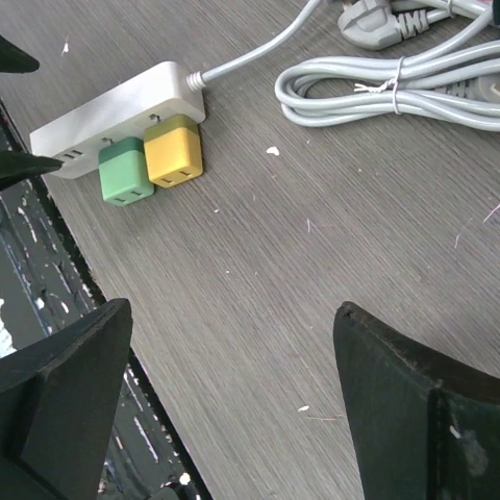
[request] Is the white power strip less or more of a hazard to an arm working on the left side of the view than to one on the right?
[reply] more
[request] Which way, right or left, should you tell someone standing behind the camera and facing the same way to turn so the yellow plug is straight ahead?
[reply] left
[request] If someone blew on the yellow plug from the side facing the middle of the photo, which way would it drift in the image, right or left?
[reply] left
